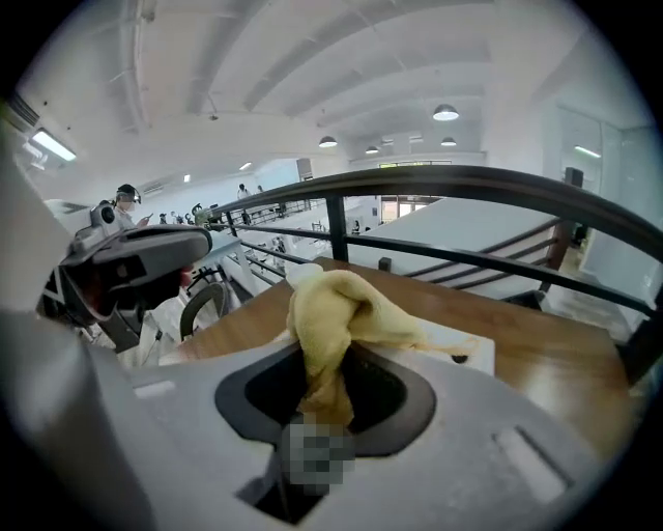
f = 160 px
The spot at <448, 230> is how far from the camera (centimeters)?
~146.9 cm
Which is at a greater distance from the camera, the spot at <237, 238> or the spot at <411, 266>?
the spot at <411, 266>
What's the depth of the spot at <436, 183> in this frame (centimeters)?
~31.1 cm
How far from the camera would you say the spot at <291, 231> is (centimeters)?
~83.1 cm
Depth to the spot at <244, 309>, please. In centimeters, please.
~37.4 cm
In this picture, how far from the camera is the spot at <231, 240> (centimeters)?
~104.4 cm
